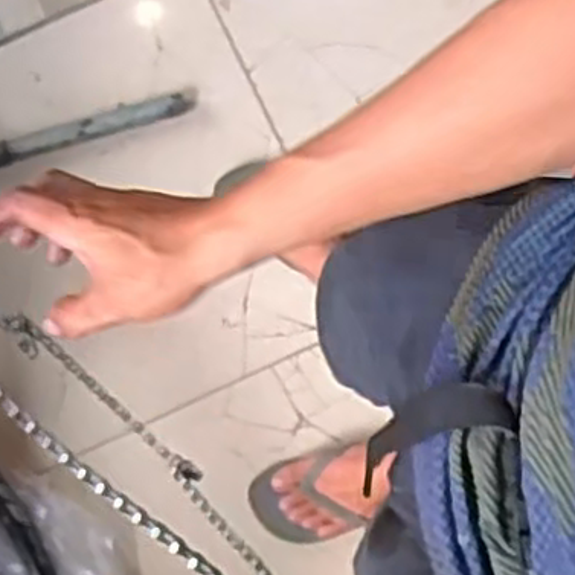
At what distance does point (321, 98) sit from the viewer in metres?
1.46

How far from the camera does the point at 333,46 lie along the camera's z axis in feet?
4.84

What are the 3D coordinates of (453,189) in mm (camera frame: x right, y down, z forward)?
(78, -47, 480)

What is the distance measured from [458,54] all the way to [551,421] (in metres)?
0.16

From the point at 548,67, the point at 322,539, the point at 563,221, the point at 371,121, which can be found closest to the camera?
the point at 548,67

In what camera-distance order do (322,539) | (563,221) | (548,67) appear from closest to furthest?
1. (548,67)
2. (563,221)
3. (322,539)

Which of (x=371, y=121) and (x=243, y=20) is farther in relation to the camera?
(x=243, y=20)

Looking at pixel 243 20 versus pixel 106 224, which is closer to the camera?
pixel 106 224

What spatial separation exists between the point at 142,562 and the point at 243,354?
300 millimetres

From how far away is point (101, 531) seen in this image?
1313 millimetres

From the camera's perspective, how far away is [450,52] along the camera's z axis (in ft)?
1.48

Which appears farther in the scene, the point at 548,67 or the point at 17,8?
the point at 17,8

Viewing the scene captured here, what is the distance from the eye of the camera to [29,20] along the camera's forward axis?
4.778 ft

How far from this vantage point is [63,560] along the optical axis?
1.29m

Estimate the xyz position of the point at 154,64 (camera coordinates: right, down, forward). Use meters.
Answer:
(-0.195, -0.329, 1.452)

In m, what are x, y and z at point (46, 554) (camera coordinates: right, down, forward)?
(-0.309, 0.341, 1.291)

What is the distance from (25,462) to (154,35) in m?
0.64

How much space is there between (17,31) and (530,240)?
1.11 meters

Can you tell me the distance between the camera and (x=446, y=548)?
534 mm

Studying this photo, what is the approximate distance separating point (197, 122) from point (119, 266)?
3.077 ft

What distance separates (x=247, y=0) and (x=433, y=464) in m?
1.07

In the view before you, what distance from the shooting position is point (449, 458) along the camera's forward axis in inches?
20.86

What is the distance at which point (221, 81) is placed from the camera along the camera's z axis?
1.45 meters
